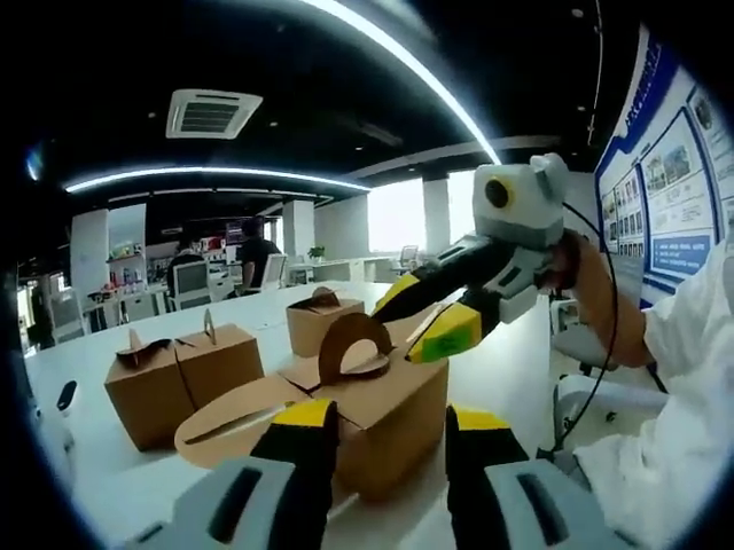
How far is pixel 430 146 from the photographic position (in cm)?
337.3

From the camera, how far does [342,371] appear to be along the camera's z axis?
0.515 feet

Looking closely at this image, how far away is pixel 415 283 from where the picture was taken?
0.186m

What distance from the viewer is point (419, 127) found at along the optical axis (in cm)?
277.1

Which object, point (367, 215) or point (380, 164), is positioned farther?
point (367, 215)

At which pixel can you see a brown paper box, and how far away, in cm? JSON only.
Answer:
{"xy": [384, 395], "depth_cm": 13.5}

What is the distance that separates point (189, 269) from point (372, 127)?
2.839 metres

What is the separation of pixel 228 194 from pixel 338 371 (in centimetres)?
549.5

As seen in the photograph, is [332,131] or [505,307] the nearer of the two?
[505,307]

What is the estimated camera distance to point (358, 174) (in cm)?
424.8

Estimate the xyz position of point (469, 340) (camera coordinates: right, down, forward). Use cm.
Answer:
(5.3, 2.8, 14.3)

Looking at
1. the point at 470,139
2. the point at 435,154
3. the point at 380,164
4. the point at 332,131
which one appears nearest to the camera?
the point at 332,131

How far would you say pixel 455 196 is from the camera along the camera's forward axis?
4.078 meters

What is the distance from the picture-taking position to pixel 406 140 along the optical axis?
3.167m

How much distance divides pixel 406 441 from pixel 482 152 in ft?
14.643

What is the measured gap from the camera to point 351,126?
2.608m

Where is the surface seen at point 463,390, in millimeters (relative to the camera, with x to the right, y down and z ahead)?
(95, 114, 265)

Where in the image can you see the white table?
(103,481)

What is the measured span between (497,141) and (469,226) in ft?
5.395

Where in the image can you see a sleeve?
[688, 378]
